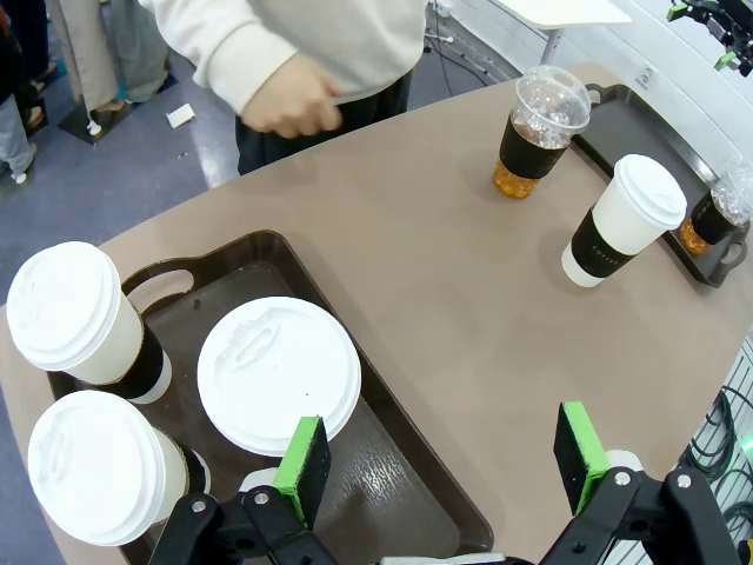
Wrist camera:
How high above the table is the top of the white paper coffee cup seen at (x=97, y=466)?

roughly 0.179 m

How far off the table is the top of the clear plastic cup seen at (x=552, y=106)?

roughly 0.176 m

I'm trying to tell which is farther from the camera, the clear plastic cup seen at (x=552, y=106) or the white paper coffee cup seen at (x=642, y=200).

the clear plastic cup

